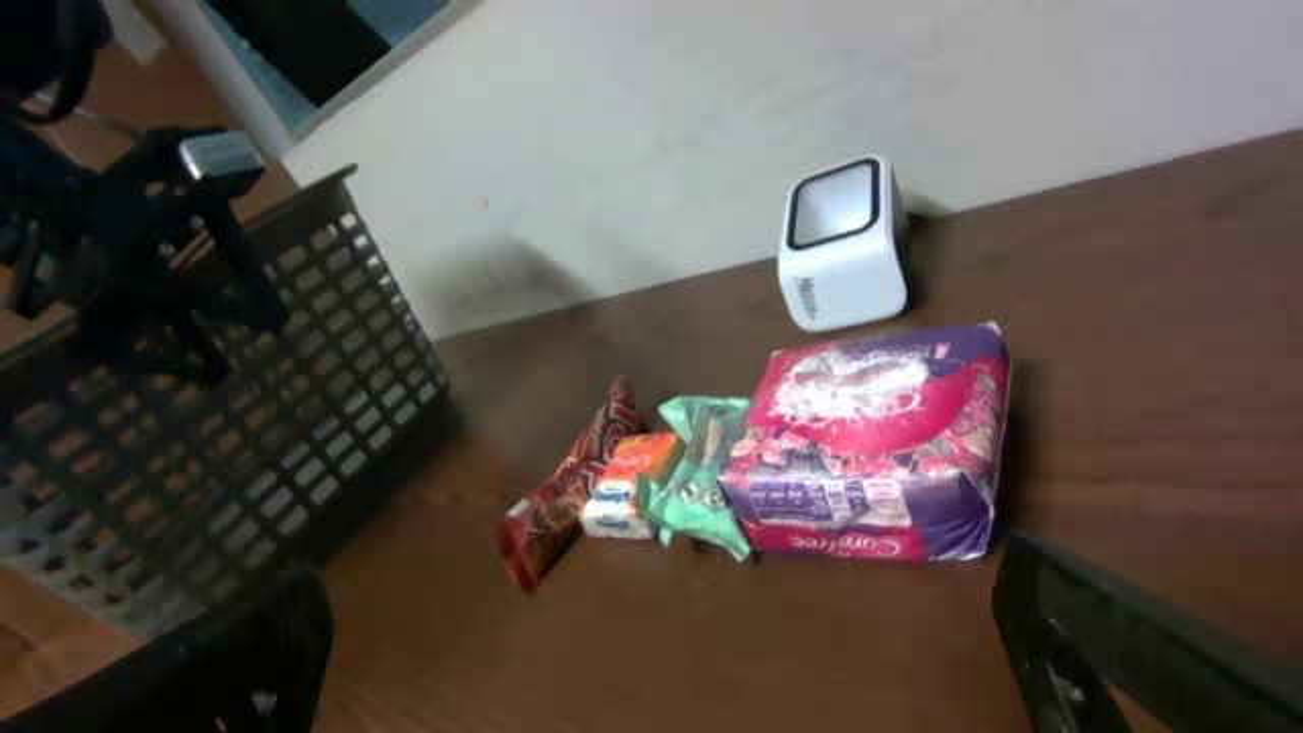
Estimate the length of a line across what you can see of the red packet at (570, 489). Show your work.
Actual span ~ 14.5 cm
Edge pixels: (508, 566), (634, 411)
Span in the image = sqrt((634 - 508)**2 + (566 - 411)**2) = 200 px
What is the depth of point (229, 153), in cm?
37.0
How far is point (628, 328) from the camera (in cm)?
71.2
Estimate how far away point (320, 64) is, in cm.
89.9
